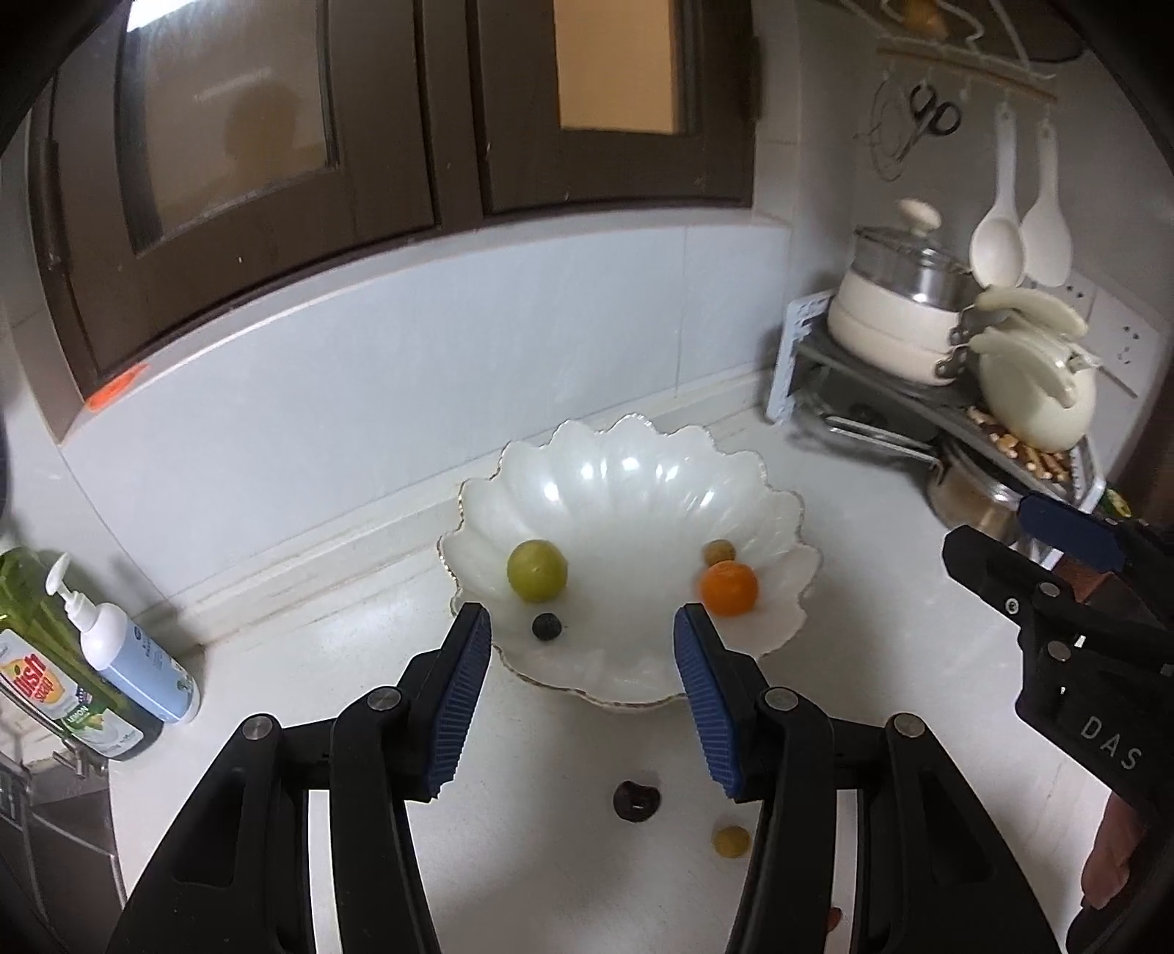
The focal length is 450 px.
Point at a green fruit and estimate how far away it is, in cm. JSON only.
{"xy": [537, 572], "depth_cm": 33.5}
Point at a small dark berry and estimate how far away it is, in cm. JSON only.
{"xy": [547, 627], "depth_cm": 32.3}
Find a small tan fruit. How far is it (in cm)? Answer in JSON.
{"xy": [718, 550], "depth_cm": 36.2}
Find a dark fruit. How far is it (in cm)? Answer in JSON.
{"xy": [635, 800], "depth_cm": 22.6}
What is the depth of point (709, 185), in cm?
42.6
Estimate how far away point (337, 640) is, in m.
0.34
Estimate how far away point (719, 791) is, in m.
0.24
